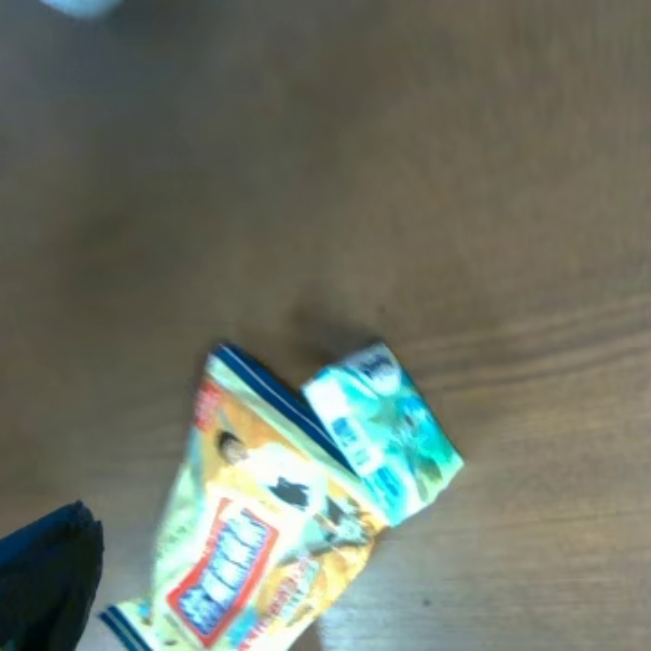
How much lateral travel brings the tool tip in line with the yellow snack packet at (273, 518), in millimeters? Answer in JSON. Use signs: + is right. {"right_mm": -59}
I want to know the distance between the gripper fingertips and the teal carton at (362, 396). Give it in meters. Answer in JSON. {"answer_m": 0.193}
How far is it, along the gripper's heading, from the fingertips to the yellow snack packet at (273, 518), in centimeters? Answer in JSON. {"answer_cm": 17.4}
